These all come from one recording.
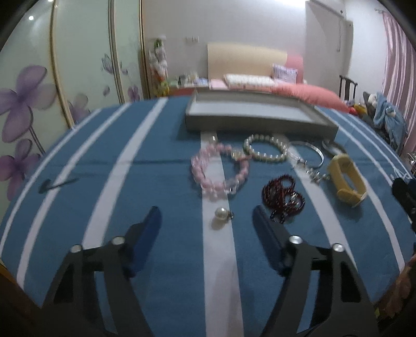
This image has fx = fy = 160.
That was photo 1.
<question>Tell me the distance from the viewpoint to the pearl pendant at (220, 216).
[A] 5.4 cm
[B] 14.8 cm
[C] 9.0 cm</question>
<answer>[B] 14.8 cm</answer>
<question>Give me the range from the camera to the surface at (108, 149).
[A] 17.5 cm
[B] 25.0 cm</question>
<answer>[B] 25.0 cm</answer>
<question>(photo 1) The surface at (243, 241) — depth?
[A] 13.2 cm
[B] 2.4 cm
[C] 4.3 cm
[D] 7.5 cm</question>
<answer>[A] 13.2 cm</answer>
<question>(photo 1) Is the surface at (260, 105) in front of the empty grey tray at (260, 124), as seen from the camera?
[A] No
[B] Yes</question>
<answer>[A] No</answer>
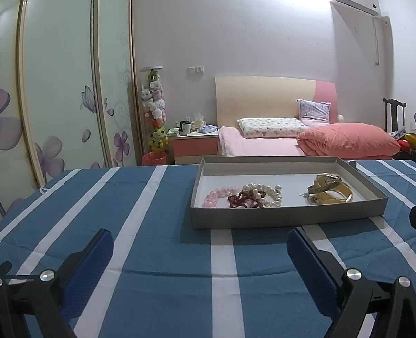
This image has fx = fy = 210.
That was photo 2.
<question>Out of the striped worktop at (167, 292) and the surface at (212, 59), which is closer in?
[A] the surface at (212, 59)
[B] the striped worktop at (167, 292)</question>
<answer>[B] the striped worktop at (167, 292)</answer>
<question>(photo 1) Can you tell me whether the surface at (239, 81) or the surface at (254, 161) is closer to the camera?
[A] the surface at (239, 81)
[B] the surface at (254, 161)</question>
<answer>[B] the surface at (254, 161)</answer>
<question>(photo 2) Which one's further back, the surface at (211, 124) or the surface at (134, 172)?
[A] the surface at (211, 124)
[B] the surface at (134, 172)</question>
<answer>[A] the surface at (211, 124)</answer>
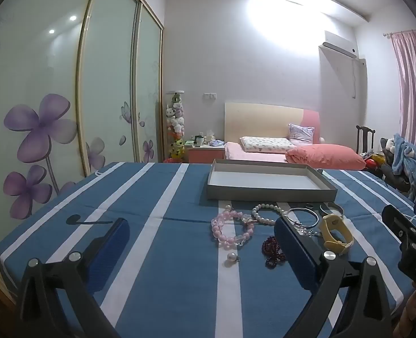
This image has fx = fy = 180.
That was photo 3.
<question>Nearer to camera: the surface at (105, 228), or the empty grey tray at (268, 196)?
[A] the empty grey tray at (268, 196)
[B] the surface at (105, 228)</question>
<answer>[B] the surface at (105, 228)</answer>
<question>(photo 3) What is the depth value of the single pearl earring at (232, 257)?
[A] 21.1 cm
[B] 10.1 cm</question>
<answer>[A] 21.1 cm</answer>
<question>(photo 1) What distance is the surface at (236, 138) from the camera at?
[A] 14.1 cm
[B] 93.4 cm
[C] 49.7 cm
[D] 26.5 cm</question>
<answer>[D] 26.5 cm</answer>
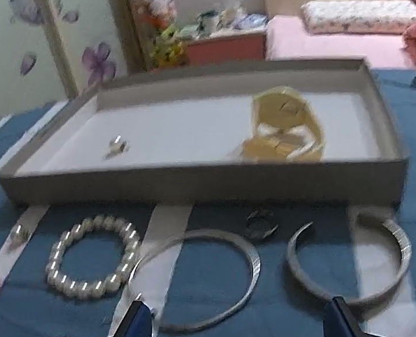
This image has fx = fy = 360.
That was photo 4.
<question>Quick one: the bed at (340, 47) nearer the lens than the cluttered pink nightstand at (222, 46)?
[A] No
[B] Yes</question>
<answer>[B] Yes</answer>
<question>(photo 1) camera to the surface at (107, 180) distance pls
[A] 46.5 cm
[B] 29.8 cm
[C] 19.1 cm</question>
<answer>[C] 19.1 cm</answer>
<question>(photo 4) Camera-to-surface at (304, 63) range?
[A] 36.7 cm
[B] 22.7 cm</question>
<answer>[A] 36.7 cm</answer>
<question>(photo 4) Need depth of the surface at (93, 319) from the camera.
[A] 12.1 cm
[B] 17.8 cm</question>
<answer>[B] 17.8 cm</answer>
